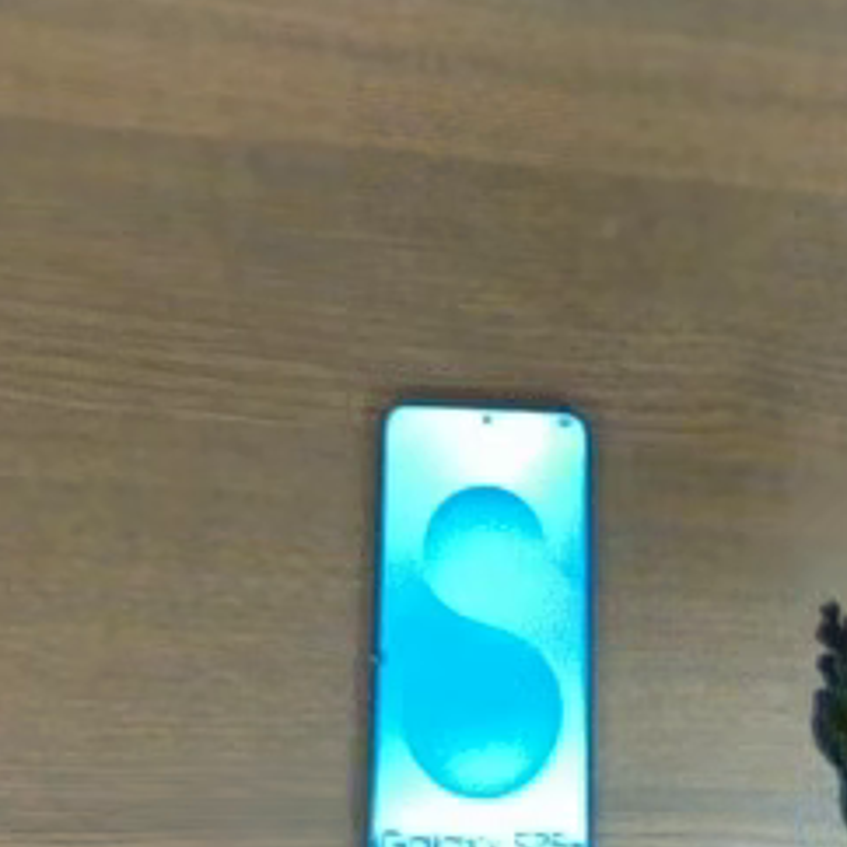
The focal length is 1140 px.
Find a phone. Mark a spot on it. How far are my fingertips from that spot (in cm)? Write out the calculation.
Where the fingertips would meet: pixel (338, 670), depth ~ 9.5 cm
Phone: pixel (481, 638), depth ~ 38.8 cm
Forward = object depth - fingertip depth = 38.8 - 9.5 = 29.3 cm
Right of the fingertips ~ 4.6 cm
Down from the fingertips ~ 9.3 cm
Straight-line distance = sqrt(forward**2 + right**2 + down**2) = sqrt(29.3**2 + 4.6**2 + 9.3**2) = 31.1 cm
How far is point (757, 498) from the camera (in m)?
0.42
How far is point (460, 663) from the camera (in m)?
0.39
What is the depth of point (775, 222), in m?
0.45
